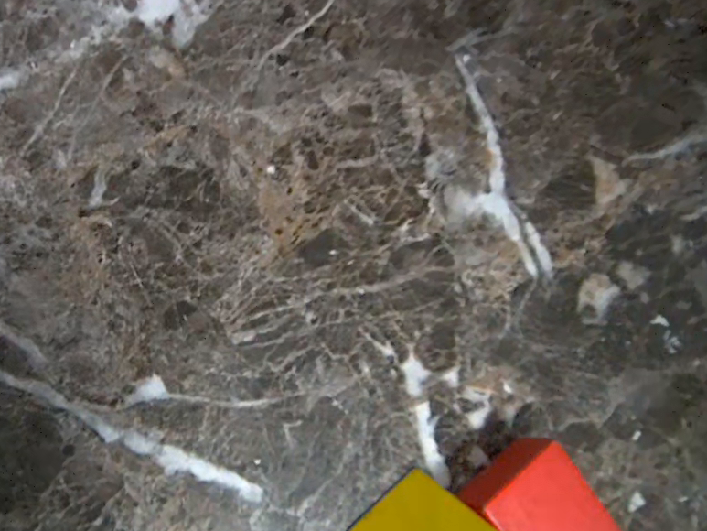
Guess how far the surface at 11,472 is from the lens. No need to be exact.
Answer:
14 centimetres
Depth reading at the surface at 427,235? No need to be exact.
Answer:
21 centimetres
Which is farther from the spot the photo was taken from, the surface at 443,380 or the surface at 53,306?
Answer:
The surface at 443,380
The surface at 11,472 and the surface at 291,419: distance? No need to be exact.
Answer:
8 centimetres
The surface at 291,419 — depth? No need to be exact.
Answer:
18 centimetres
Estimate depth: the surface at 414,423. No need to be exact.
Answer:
19 centimetres
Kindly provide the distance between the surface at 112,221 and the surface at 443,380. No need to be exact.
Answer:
11 centimetres
